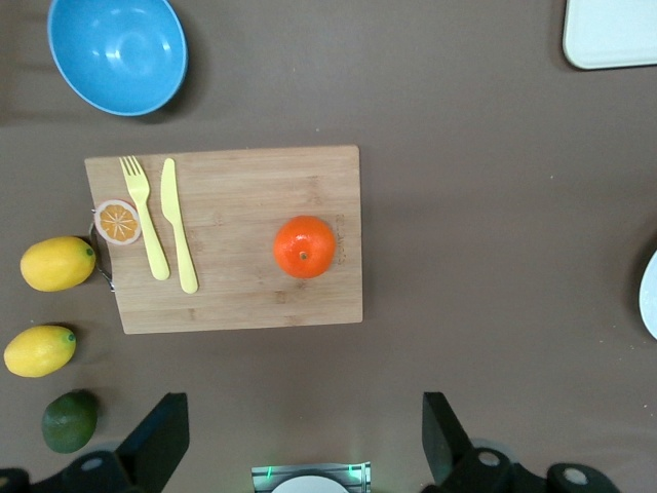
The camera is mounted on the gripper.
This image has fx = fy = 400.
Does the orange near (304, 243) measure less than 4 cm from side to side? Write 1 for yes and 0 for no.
0
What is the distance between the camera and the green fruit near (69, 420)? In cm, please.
54 cm.
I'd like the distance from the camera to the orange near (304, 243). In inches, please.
18 in.
